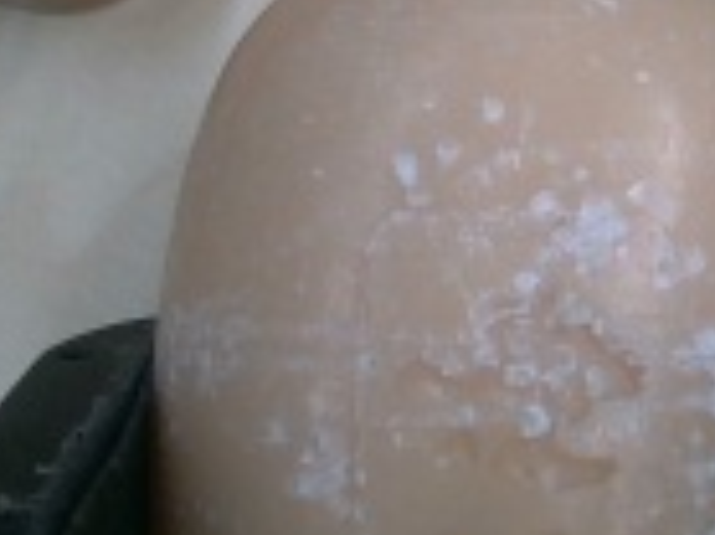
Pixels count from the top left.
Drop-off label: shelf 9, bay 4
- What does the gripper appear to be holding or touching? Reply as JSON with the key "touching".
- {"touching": "a large rounded tan object with pale flakes on it"}
- What's the distance to the spot @ [516, 408] from the camera position? Roughly is fine.
- Approximately 72 mm
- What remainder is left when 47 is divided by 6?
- A remainder of 5
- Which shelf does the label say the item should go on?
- The label says the item should go on shelf 9.
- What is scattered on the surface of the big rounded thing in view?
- Whitish flakes or specks
- How far from the camera would you say pixel [614, 352] is? Roughly is fine.
- Approximately 72 mm
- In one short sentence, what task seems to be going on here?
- The robot seems to be gripping or handling an object up close.
